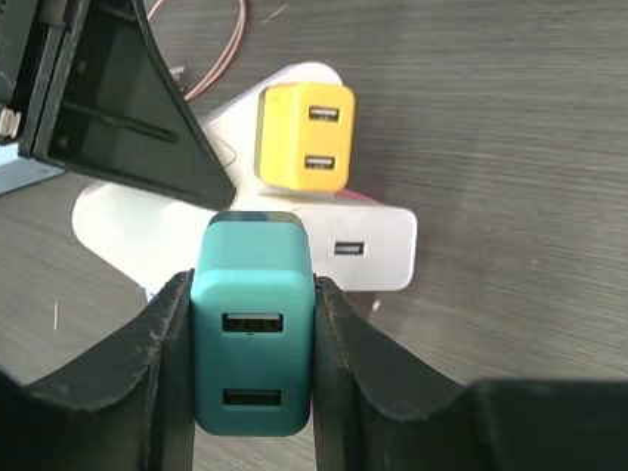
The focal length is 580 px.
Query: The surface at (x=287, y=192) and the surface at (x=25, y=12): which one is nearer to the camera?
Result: The surface at (x=25, y=12), it seems.
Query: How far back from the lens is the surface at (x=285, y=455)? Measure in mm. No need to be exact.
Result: Close to 315 mm.
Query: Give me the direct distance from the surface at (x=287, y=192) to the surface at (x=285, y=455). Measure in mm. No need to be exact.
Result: roughly 158 mm
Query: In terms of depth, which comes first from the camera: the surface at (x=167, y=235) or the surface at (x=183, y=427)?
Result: The surface at (x=183, y=427), I think.
